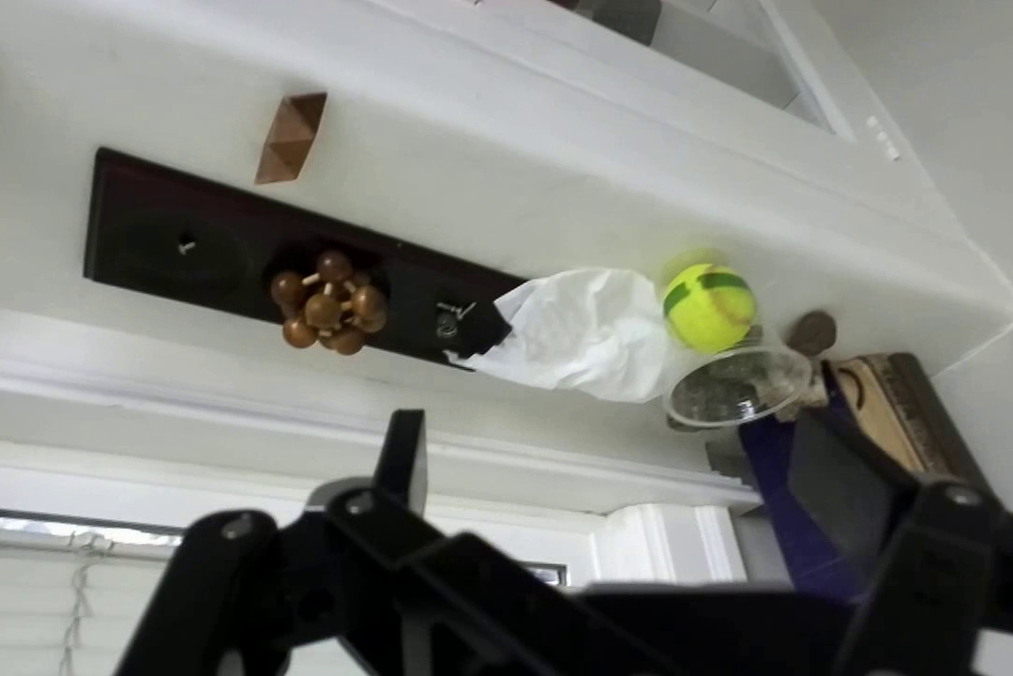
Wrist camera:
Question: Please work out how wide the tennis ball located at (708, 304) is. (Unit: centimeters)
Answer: 6.5 cm

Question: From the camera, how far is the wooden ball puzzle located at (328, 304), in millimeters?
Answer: 446 mm

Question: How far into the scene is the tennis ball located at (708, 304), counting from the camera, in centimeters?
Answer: 47.7 cm

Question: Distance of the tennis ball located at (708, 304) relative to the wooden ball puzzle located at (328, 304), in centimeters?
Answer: 25.8 cm

